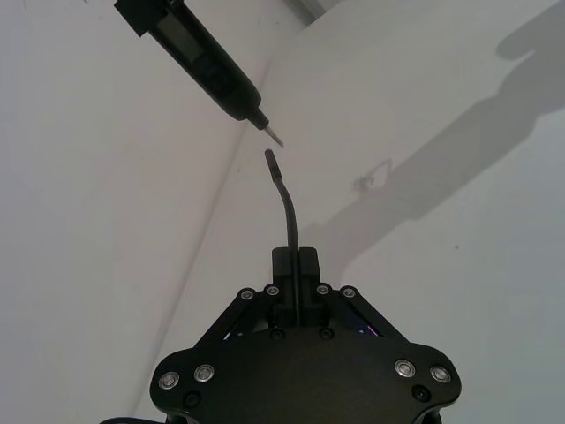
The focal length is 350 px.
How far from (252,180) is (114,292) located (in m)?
0.248

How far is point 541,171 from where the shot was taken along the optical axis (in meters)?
0.248

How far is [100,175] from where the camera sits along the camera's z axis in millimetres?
480

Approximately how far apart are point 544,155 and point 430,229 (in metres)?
0.097

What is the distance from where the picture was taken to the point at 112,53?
539 mm

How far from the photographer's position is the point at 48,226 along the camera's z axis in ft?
1.364

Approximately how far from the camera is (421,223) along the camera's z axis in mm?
286

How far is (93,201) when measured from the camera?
1.521 ft

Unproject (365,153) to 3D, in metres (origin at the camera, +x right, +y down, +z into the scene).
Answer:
(0.095, -0.068, 0.392)

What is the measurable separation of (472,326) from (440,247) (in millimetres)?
65

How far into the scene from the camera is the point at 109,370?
1.386 ft

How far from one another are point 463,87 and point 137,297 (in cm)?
47.3

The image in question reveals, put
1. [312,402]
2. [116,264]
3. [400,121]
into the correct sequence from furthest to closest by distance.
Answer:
[116,264] > [400,121] > [312,402]

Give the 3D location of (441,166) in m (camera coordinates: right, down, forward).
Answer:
(0.144, -0.042, 0.310)

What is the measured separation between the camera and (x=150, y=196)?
0.530 m

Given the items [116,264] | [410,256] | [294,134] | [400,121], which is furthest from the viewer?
[294,134]

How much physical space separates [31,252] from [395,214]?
1.319 feet

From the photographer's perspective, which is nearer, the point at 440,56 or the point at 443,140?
the point at 443,140

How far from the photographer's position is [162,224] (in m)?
0.533

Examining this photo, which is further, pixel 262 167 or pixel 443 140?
pixel 262 167

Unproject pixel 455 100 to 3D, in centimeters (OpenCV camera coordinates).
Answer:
(17.9, -11.6, 35.5)

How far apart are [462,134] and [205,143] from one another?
1.472 feet
